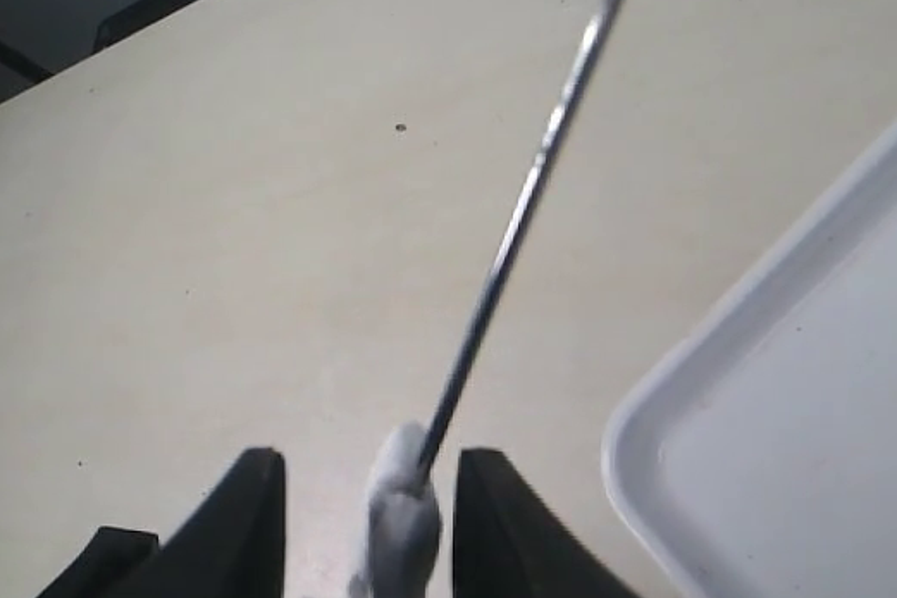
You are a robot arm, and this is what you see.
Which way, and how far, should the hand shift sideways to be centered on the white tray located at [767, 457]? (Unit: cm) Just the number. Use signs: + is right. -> 12.8
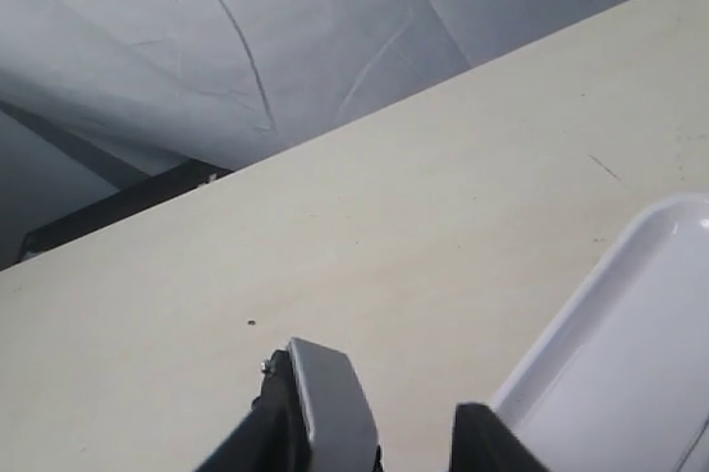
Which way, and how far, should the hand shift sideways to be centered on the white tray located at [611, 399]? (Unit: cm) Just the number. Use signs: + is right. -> 11.8
